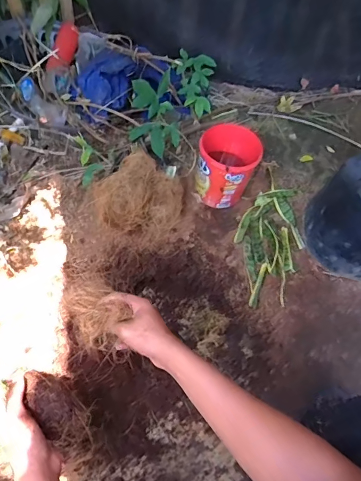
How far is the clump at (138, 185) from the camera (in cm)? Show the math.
Endpoints: (92, 190), (184, 190)
Real span ≈ 21.8 cm
Span in the image = 184 - 92 = 92 px
Focal length ≈ 390 px
Distance = focal length · real span / span in the image = 390 · 21.8 / 92 = 92.4 cm
